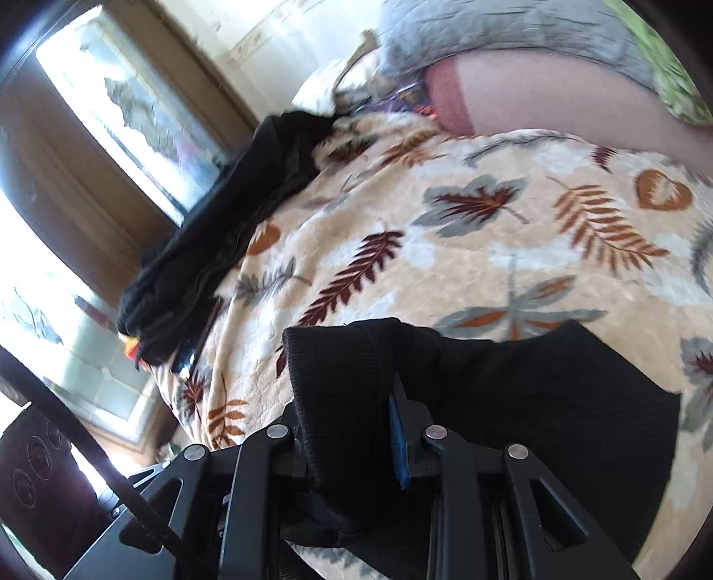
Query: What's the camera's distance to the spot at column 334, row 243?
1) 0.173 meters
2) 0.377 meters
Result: 2
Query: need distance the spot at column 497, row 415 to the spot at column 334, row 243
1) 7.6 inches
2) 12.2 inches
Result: 2
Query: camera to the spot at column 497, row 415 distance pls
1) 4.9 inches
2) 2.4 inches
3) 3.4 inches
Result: 1
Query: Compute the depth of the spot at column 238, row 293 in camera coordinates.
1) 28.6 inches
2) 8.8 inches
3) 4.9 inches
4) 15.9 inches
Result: 4
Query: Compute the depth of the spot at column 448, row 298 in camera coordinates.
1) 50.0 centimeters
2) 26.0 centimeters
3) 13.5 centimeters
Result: 2
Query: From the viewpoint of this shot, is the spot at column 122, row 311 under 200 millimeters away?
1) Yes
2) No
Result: 2
